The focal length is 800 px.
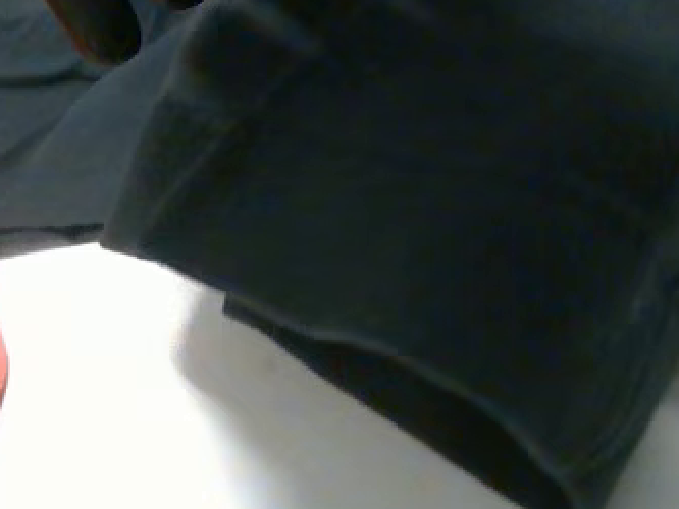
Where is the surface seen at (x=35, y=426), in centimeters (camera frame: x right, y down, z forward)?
(-7.5, 4.2, 20.7)

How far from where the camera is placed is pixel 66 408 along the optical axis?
208 mm

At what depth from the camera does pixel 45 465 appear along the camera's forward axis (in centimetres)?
19.8

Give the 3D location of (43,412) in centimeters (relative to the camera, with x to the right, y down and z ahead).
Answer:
(-7.4, 3.9, 21.0)

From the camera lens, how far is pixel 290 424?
0.19m

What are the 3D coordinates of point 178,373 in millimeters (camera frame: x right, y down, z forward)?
(-40, 30, 206)

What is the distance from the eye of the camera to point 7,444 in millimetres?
206

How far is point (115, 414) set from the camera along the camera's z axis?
0.662 feet

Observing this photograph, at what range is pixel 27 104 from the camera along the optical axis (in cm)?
33.5

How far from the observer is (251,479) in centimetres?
17.8

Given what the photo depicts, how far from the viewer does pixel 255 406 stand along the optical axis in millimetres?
192

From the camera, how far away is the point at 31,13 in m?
0.37
